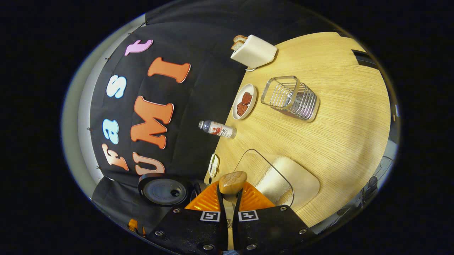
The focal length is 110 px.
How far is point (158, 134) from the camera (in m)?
0.690
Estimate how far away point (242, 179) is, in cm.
10.9
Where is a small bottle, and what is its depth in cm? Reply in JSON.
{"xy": [213, 128], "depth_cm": 52.0}
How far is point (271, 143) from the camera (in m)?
0.338
